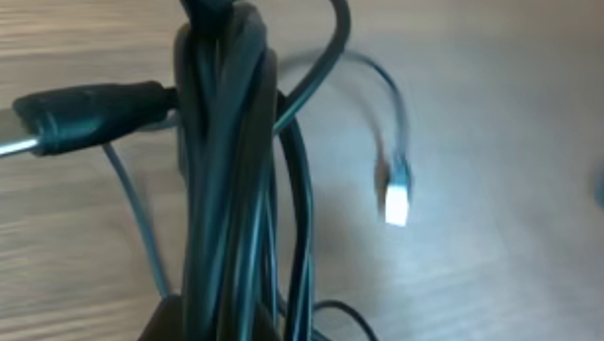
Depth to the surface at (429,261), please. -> About 41 centimetres.
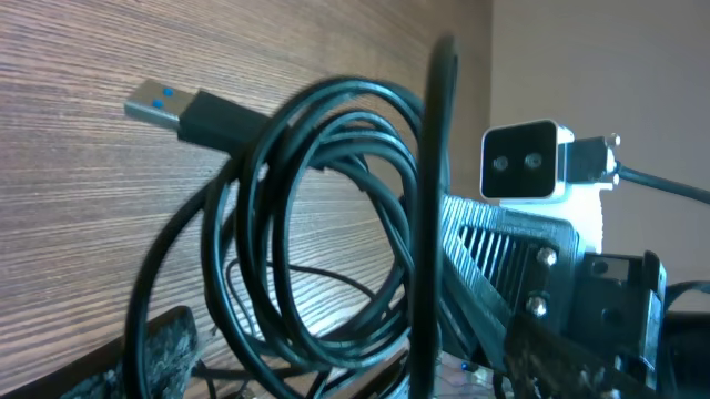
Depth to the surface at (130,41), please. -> About 24 centimetres.
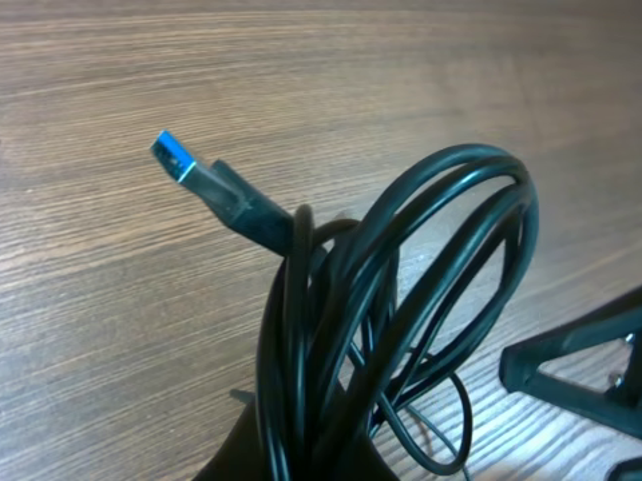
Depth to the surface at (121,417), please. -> About 23 centimetres.
